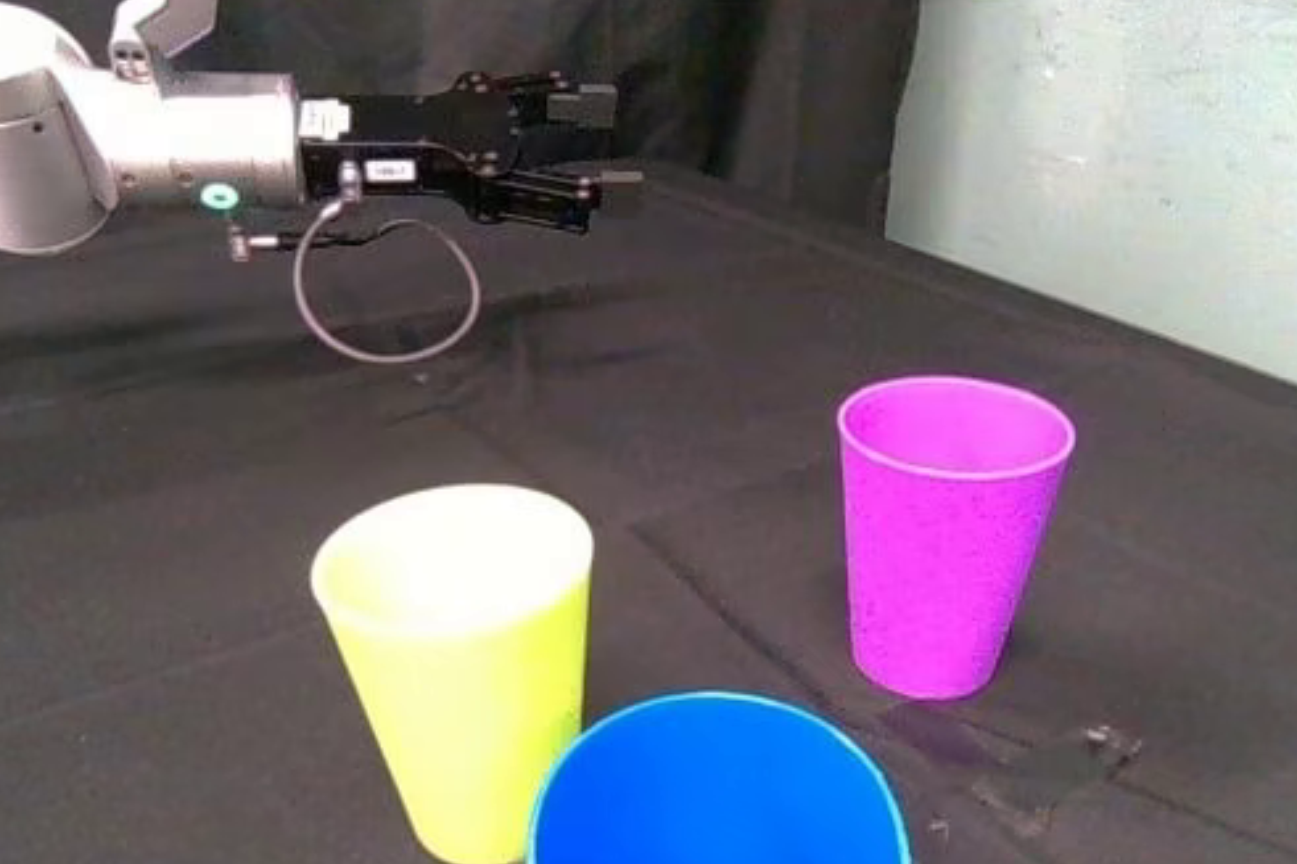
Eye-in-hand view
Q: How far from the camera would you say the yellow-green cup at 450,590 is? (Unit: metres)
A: 0.265 metres.
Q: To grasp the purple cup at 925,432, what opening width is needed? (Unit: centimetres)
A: 5.2 centimetres.
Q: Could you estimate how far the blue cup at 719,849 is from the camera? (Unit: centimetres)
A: 18.6 centimetres.
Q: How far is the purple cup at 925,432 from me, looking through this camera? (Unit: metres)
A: 0.317 metres.
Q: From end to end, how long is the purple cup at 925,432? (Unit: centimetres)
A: 9.5 centimetres.
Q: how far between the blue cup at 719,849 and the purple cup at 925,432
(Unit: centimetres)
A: 17.6 centimetres.
